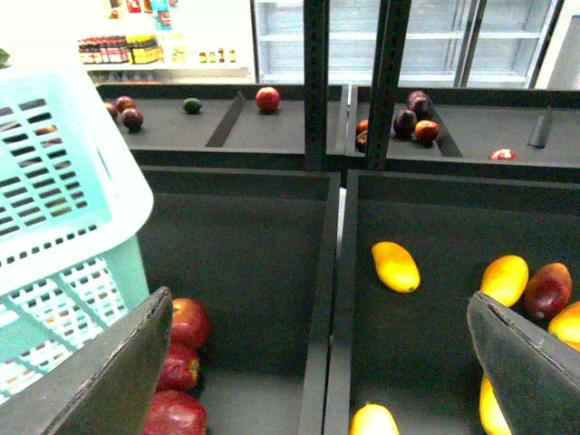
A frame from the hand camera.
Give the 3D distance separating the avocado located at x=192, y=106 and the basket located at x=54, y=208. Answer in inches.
Approximately 43.2 in.
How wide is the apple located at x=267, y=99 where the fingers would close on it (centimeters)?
Approximately 9.8 cm.
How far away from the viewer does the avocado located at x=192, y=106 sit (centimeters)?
Approximately 141.9 cm.
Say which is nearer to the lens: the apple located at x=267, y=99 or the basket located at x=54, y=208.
The basket.
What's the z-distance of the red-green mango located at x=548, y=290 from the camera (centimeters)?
Approximately 56.2 cm.
